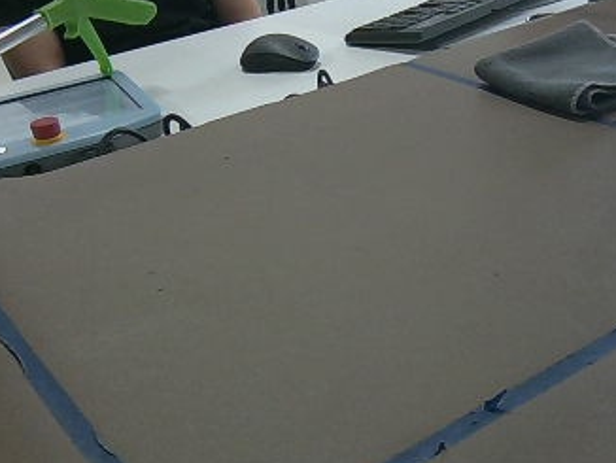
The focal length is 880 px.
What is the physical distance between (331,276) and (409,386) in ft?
0.345

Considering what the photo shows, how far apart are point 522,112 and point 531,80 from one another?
0.085 feet

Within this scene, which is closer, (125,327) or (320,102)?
(125,327)

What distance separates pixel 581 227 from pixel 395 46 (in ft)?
2.568

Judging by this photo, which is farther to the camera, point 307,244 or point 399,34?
point 399,34

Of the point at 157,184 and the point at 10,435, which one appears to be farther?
the point at 157,184

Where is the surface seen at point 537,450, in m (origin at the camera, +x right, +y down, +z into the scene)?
(0.082, 0.079, 0.309)

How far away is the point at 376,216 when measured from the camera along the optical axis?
0.505m

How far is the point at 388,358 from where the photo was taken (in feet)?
1.227

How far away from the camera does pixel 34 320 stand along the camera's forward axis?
1.461 feet

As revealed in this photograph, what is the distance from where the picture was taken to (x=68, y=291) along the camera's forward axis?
1.535 feet

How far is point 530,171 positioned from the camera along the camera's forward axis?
0.533 metres

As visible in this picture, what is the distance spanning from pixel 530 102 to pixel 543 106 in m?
0.013

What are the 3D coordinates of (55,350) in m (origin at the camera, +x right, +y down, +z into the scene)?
(-0.118, 0.056, 0.416)

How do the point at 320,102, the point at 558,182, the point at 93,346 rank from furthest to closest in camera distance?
the point at 320,102
the point at 558,182
the point at 93,346

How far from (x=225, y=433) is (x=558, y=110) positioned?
1.267 ft

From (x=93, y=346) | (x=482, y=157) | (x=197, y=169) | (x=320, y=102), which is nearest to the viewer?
(x=93, y=346)

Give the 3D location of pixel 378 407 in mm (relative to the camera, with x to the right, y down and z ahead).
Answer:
(28, 69, 344)

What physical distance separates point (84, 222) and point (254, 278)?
0.146 meters

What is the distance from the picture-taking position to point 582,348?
36.2 centimetres

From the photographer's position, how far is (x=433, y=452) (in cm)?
31.6

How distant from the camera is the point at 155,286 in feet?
1.510

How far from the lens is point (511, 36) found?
2.663 ft
